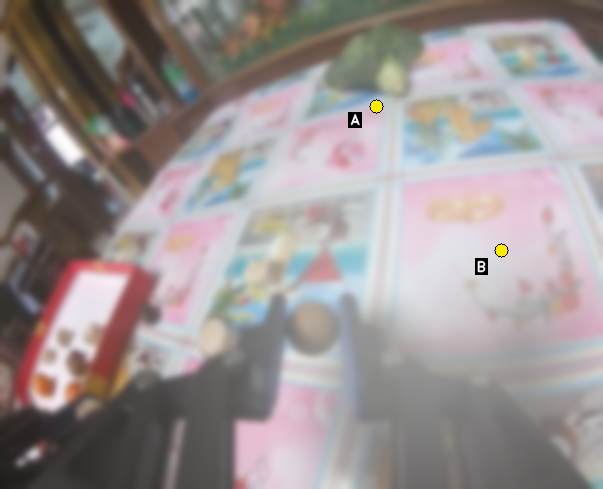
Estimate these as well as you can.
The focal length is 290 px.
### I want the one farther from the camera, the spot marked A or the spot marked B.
Of the pair the spot marked A and the spot marked B, the one farther out is the spot marked A.

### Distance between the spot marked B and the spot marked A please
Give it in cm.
The vector from the spot marked B to the spot marked A has a length of 23.9 cm.

